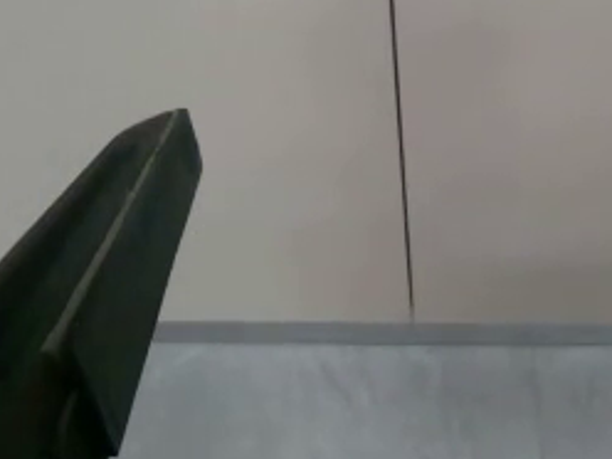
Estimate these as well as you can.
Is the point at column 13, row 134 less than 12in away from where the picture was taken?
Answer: No
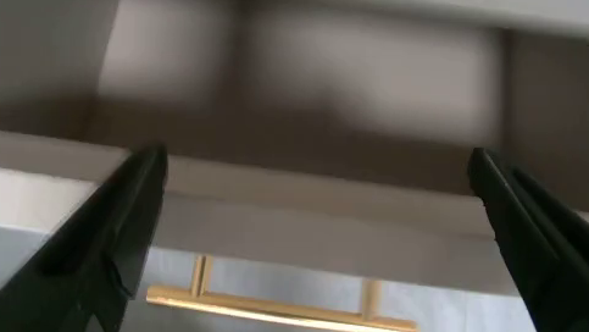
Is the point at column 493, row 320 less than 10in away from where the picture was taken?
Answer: No
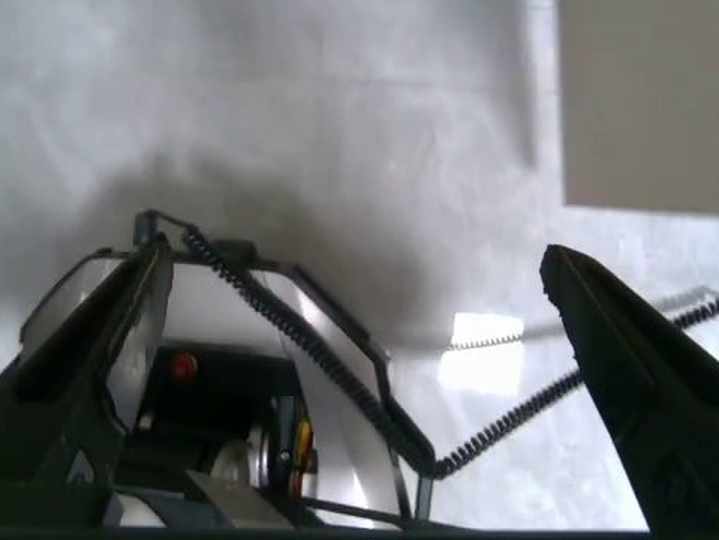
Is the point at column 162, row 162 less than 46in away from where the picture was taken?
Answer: Yes
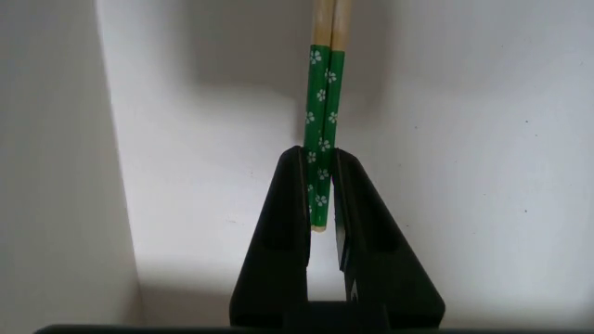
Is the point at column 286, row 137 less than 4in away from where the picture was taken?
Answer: No
